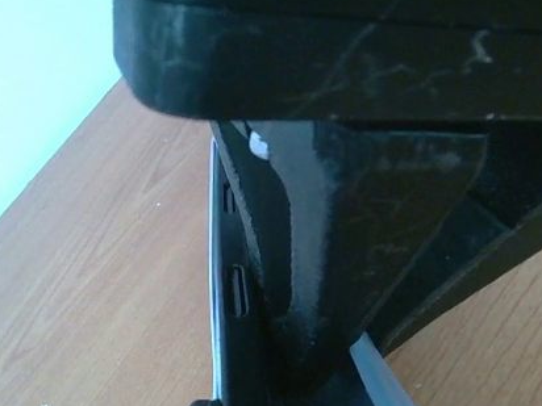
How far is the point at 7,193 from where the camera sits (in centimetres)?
47.5

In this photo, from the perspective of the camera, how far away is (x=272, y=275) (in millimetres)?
106

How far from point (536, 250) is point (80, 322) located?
0.886ft

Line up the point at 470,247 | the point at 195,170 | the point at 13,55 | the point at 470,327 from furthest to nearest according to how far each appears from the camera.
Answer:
the point at 13,55 → the point at 195,170 → the point at 470,327 → the point at 470,247

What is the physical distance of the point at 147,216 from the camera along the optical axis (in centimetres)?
32.7

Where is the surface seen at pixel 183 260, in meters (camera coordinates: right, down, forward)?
(-0.048, 0.032, 0.279)

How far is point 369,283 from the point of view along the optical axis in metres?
0.07

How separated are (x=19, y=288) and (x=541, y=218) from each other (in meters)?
0.37

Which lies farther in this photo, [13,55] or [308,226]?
[13,55]

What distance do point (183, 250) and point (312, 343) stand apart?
209 millimetres

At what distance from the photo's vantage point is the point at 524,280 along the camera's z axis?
17.5 cm

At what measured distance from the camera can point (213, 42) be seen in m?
0.04

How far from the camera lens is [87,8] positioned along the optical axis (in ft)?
1.61

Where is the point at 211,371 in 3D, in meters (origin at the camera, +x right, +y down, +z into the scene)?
(-0.026, 0.074, 0.219)

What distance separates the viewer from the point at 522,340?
16.3cm

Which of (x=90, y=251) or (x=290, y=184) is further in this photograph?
(x=90, y=251)

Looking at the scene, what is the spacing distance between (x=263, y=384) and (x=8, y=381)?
0.27 m

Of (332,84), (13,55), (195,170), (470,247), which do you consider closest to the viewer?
(332,84)

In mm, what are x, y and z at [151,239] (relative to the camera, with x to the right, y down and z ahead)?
(-72, 22, 308)

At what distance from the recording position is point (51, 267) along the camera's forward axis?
35.4 centimetres

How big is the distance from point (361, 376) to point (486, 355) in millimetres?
100

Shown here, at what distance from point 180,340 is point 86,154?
0.851 ft

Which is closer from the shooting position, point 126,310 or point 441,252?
point 441,252
